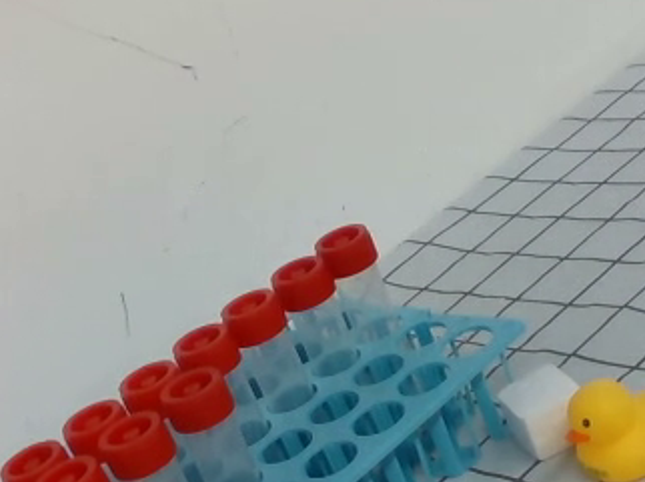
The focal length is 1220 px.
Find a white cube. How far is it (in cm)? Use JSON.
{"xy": [535, 401], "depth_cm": 55.8}
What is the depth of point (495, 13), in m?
0.901
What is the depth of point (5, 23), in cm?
64.2
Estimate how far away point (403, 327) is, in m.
0.617
